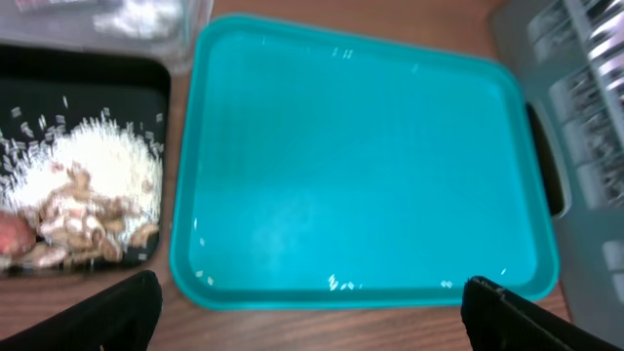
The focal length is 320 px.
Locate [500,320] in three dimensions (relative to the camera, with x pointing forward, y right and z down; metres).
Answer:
(0.077, 0.046, 0.035)

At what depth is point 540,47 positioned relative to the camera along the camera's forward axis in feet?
1.306

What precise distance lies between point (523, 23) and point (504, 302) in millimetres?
480

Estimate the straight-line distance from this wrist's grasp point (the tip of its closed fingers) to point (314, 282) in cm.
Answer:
21.4

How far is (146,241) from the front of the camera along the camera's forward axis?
0.886 ft

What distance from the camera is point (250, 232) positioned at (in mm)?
297

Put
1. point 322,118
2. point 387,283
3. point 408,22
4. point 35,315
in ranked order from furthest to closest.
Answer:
1. point 408,22
2. point 322,118
3. point 387,283
4. point 35,315

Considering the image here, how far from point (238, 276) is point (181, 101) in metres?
0.180

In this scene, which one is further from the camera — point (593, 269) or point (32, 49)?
point (593, 269)

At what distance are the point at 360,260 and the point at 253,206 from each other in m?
0.118

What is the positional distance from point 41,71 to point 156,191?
0.148 m

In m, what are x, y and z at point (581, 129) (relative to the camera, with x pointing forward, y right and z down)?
(0.353, 0.302, -0.053)

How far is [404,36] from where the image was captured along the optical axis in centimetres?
42.1

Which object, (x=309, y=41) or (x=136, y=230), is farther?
(x=309, y=41)

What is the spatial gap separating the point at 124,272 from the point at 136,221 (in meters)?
0.042

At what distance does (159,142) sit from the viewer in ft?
0.978

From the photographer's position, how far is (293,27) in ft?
1.205

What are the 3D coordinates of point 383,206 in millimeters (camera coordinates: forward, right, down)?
(340, 76, 32)

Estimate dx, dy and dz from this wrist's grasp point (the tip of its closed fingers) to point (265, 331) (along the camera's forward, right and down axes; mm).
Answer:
(180, -40, 102)

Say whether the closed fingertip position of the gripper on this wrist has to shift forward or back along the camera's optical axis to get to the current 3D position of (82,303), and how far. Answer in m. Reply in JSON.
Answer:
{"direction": "back", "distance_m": 0.026}

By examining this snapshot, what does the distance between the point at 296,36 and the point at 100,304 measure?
36.0 centimetres

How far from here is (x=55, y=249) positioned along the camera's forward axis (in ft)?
0.812

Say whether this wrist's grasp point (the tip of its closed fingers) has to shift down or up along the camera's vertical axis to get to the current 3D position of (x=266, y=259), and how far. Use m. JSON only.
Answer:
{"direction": "down", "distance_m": 0.044}

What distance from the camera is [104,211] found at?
25.7 cm

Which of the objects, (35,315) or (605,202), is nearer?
(35,315)

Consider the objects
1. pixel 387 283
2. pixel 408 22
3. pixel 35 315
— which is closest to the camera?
pixel 35 315

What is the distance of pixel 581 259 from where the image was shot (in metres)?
0.348
